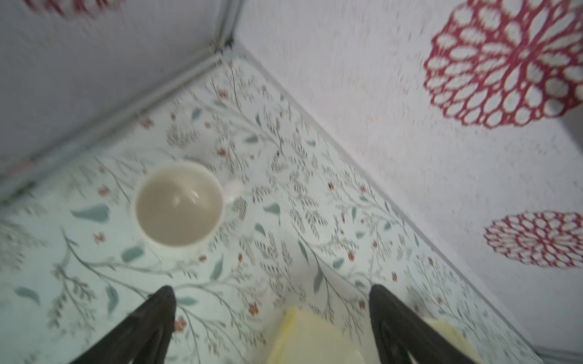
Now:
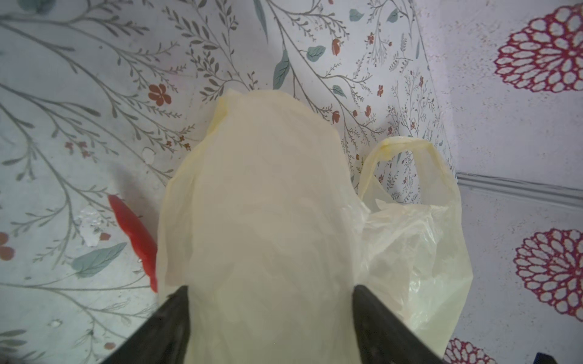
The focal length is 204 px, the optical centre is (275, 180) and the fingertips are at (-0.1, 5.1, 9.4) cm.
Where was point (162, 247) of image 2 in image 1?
out of view
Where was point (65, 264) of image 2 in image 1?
out of view
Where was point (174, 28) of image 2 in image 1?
[263, 271]
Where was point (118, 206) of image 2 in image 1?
out of view
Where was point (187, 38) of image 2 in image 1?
[268, 274]
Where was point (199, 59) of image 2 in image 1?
[273, 284]
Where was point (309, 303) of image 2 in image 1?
out of view
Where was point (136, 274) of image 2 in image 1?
out of view
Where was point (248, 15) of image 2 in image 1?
[297, 254]
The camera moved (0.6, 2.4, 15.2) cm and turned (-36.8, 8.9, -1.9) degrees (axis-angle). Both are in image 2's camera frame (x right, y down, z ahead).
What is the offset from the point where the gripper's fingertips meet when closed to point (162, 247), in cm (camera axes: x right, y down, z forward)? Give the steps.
In image 1: out of view, so can't triangulate
Estimated depth ≈ 14.7 cm
Right of the camera ≈ -8.1 cm
Down from the camera ≈ 4.5 cm
From the fingertips = (right, down, depth) - fingertips = (-8.1, 4.5, 14.7) - (-0.1, 5.1, 9.4) = (-8.0, -0.6, 5.3) cm
Between the fingers? no
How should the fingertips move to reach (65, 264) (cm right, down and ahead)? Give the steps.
In image 1: out of view, so can't triangulate
Estimated depth ≈ 13.3 cm
Right of the camera ≈ -13.7 cm
Down from the camera ≈ 5.2 cm
From the fingertips = (right, down, depth) - fingertips = (-13.7, 5.2, 13.3) - (-0.1, 5.1, 9.4) = (-13.6, 0.1, 3.9) cm
Between the fingers? no
